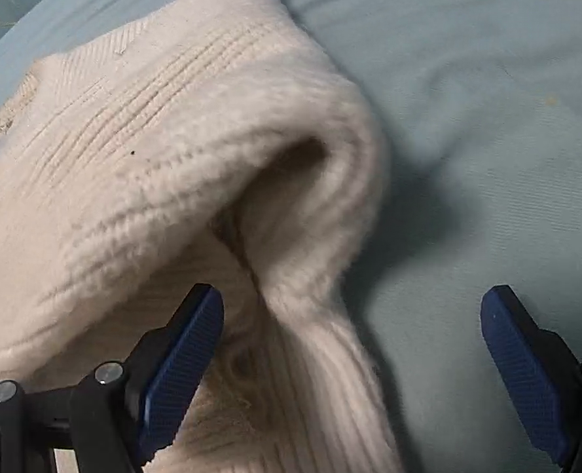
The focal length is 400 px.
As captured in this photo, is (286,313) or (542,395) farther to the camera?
(286,313)

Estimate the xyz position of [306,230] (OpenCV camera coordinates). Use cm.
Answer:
(0.5, -0.2, 12.1)

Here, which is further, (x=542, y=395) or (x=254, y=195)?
(x=254, y=195)

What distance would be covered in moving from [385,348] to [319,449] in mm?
39

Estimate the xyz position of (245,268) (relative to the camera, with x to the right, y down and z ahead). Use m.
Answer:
(-0.016, 0.011, 0.135)

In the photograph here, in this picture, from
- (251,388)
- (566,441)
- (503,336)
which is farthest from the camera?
(251,388)

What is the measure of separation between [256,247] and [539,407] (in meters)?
0.094

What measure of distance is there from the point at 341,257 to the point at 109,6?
1.239ft

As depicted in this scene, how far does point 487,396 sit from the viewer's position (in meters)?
0.105

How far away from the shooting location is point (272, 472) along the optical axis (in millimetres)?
111

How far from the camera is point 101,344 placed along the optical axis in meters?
0.128

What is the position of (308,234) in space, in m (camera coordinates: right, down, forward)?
(0.005, 0.000, 0.121)

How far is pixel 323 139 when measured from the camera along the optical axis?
4.34 inches

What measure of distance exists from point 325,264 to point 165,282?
2.17 inches

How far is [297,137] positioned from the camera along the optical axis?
109mm

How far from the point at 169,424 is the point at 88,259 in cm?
5.6

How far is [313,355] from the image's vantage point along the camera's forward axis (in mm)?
121

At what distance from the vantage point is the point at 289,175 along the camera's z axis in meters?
0.121

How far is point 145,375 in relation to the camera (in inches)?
3.07

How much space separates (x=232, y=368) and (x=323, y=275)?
4.3 centimetres

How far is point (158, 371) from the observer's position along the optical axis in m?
0.080

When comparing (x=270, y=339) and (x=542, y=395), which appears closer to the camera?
(x=542, y=395)

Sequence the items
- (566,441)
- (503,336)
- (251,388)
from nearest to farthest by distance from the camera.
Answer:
(566,441) < (503,336) < (251,388)
